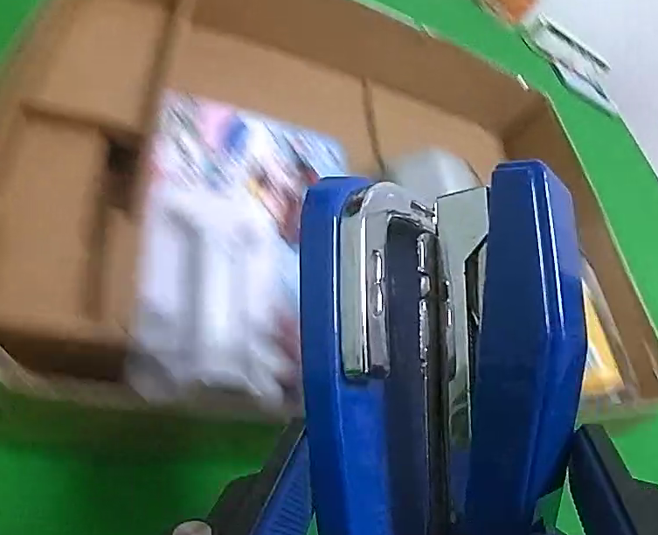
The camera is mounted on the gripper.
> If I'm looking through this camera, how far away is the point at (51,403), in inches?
6.2 in
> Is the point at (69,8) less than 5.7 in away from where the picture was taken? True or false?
false
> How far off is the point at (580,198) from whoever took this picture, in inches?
17.1 in
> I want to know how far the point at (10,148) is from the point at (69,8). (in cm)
10.9 cm
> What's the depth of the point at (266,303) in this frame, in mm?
233 mm
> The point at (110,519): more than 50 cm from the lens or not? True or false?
false
